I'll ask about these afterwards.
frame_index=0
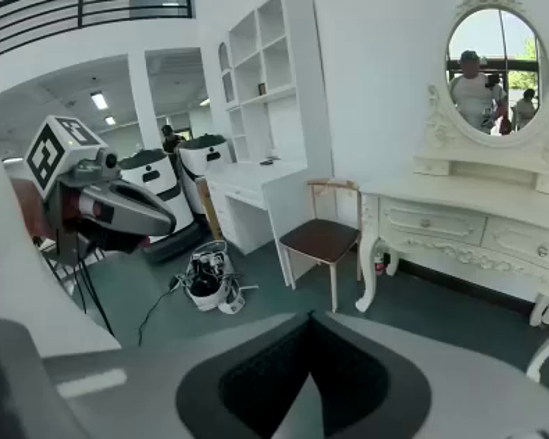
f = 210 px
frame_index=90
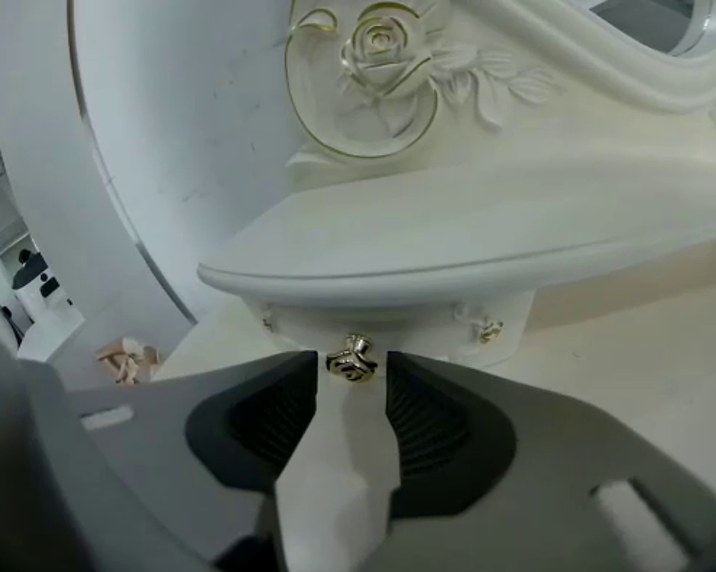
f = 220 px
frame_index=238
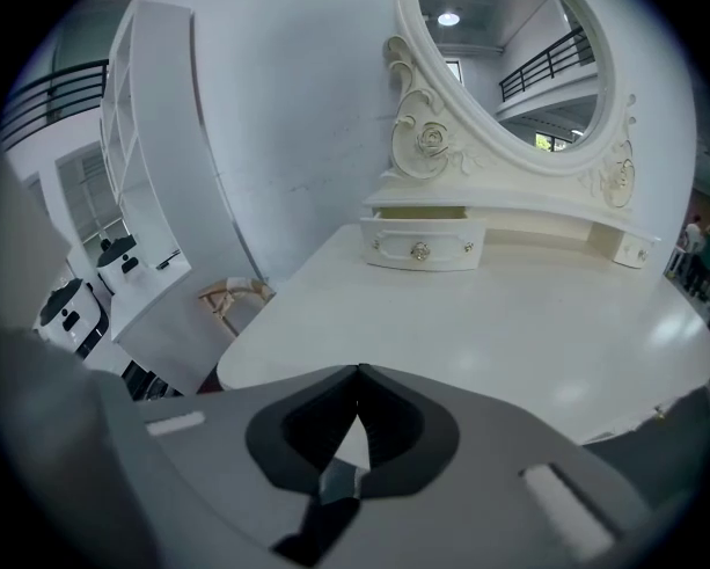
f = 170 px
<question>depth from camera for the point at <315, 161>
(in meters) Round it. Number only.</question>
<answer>0.4</answer>
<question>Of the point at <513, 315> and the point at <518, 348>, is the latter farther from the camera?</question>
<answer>Nope</answer>
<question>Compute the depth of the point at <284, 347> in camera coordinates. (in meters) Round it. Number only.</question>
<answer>0.2</answer>
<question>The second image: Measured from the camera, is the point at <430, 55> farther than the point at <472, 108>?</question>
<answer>Nope</answer>
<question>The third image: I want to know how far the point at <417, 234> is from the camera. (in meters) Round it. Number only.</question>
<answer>0.2</answer>
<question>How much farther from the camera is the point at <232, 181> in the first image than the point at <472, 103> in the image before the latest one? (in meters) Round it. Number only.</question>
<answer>1.4</answer>
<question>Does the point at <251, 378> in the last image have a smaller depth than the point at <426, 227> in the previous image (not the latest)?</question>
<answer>Nope</answer>
